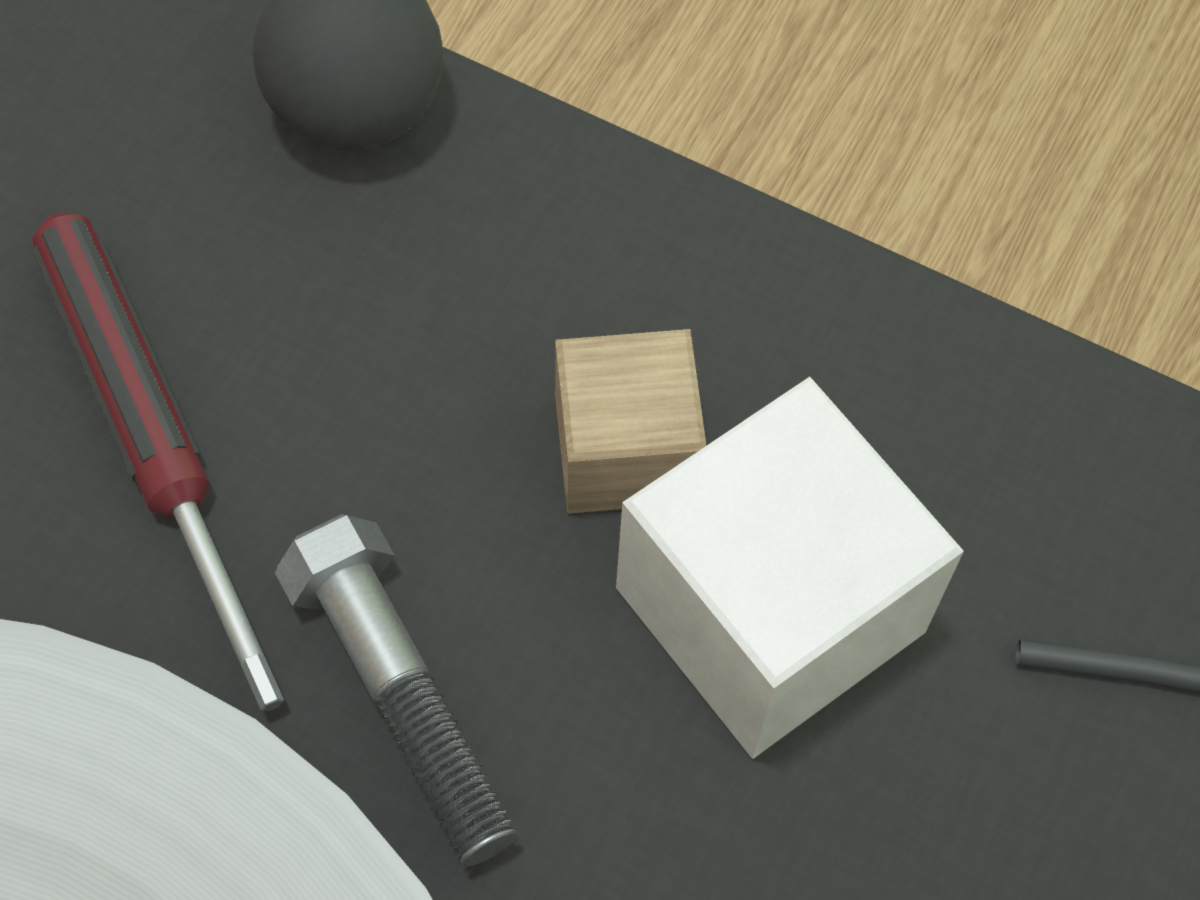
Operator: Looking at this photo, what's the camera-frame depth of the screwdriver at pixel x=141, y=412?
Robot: Its depth is about 0.394 metres.
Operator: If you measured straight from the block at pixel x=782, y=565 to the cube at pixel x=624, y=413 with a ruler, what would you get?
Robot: ~0.049 metres
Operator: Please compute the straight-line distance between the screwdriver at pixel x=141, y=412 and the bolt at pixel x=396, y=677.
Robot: About 0.076 metres, straight-line.
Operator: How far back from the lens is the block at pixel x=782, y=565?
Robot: Roughly 0.351 metres from the viewpoint.
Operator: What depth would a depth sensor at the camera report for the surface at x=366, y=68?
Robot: Maybe 0.406 metres.
